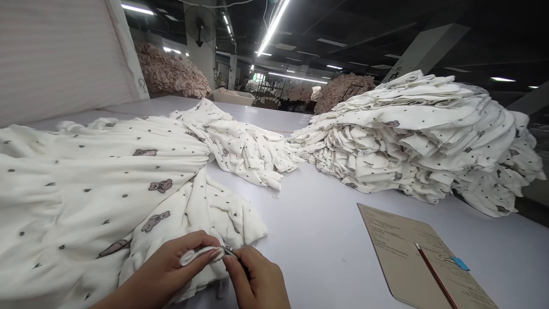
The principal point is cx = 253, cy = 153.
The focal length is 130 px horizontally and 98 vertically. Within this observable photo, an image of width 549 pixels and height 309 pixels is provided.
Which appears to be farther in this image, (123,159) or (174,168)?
(174,168)

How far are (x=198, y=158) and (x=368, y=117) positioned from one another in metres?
0.676

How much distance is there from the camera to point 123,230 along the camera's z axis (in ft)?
0.866

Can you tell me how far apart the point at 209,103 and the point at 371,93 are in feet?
2.487

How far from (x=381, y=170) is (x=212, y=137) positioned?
28.62 inches

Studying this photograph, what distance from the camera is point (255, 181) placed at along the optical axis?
53.0 centimetres

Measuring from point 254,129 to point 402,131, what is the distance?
1.874 ft

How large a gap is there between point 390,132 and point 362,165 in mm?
190

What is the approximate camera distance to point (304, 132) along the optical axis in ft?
2.648

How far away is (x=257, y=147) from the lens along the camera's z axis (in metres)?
0.628

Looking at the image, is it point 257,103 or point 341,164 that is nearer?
point 341,164

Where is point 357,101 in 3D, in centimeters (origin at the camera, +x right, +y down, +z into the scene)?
(47.4, -31.3, 61.0)

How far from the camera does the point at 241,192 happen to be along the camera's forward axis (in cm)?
48.3

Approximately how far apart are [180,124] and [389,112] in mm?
761

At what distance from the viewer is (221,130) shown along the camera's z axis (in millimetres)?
582

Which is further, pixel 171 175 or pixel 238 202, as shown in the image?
pixel 238 202

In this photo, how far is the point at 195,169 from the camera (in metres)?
0.449

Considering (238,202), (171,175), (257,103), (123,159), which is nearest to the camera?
(123,159)

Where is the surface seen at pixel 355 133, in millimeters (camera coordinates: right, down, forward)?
(425, -107, 560)

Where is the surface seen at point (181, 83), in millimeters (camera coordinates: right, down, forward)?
(-1399, -1765, 2573)

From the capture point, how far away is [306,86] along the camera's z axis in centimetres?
531.4

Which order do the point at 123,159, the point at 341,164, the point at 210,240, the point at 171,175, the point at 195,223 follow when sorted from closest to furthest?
the point at 210,240 → the point at 195,223 → the point at 123,159 → the point at 171,175 → the point at 341,164

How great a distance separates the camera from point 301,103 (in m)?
5.649
